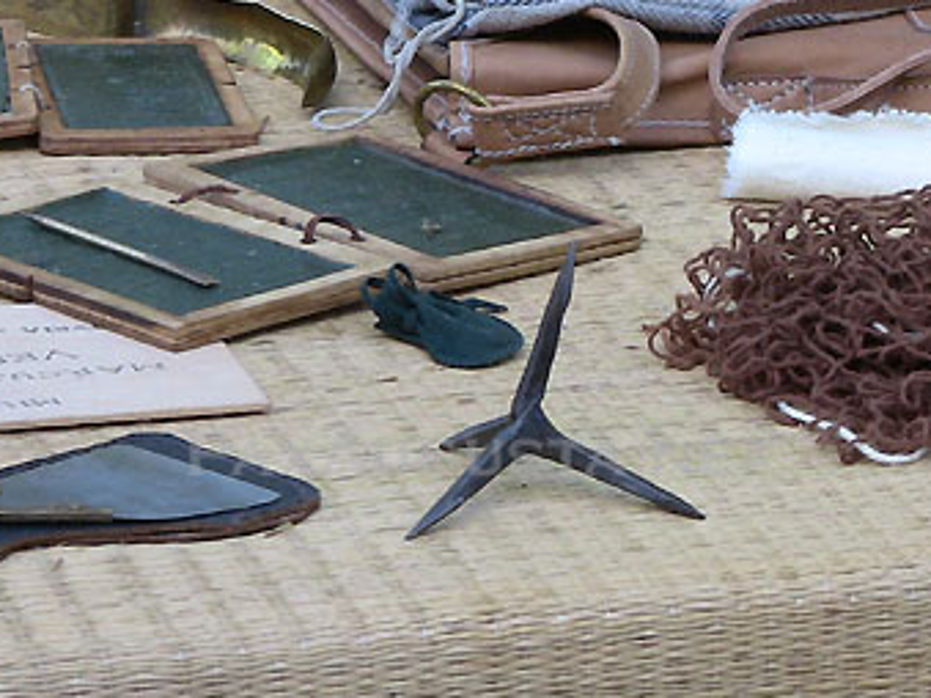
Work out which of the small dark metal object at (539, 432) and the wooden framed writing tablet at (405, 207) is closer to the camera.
the small dark metal object
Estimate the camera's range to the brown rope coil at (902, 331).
1.36 m
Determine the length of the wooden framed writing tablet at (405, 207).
0.20 m
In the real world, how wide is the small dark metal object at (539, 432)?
0.11 m
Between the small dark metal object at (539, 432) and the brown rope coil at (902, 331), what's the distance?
0.14 m
